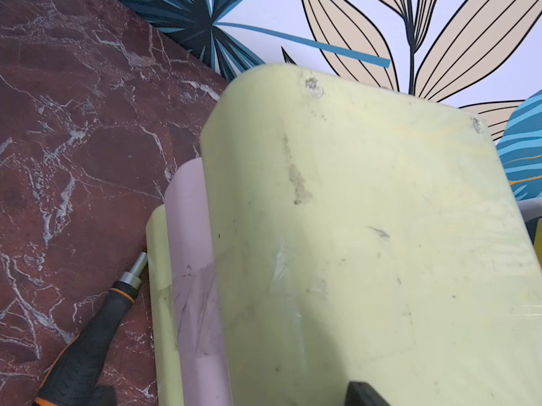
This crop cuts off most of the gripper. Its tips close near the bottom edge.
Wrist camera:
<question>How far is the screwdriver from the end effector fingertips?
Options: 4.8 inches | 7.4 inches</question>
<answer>7.4 inches</answer>
